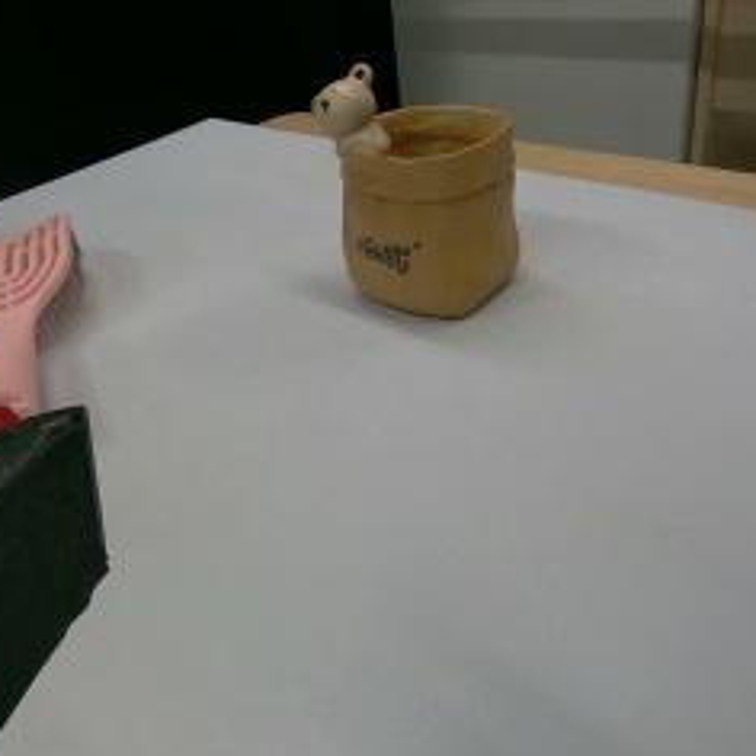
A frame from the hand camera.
Question: Tell me if the pouch located at (430, 206) is wider than 5.2 cm. Return a boolean.
Answer: true

